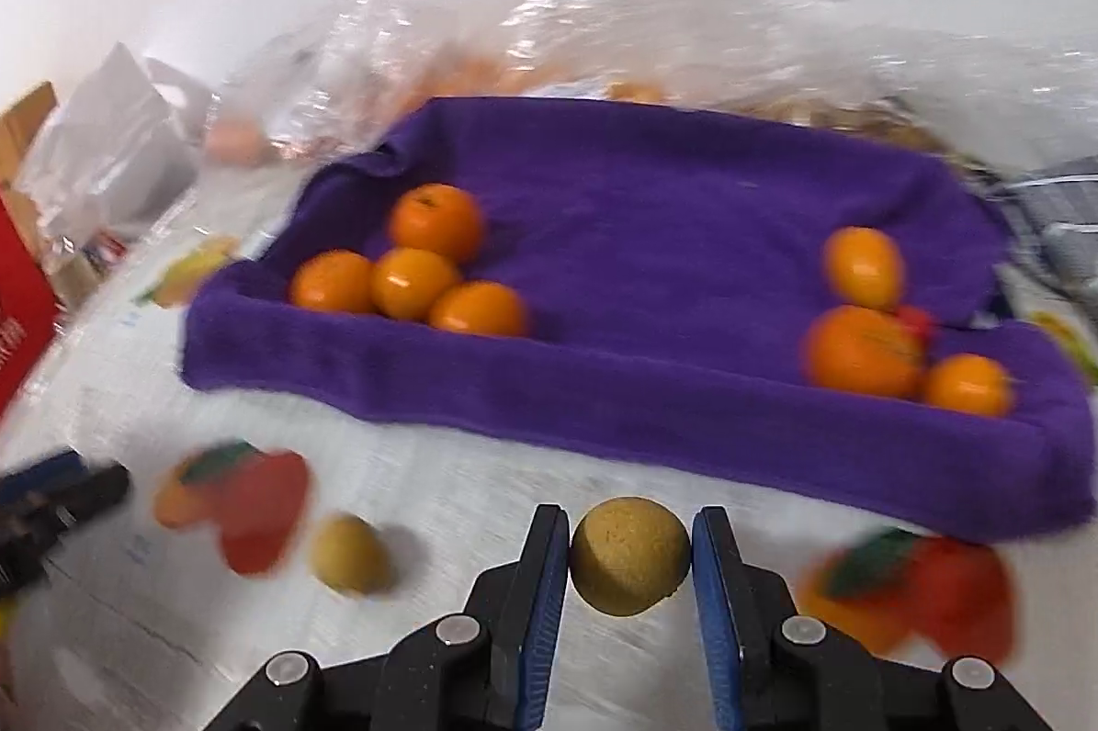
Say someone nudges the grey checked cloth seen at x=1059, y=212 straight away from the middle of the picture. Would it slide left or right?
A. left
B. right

B

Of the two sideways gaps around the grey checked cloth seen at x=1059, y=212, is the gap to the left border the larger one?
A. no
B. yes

B

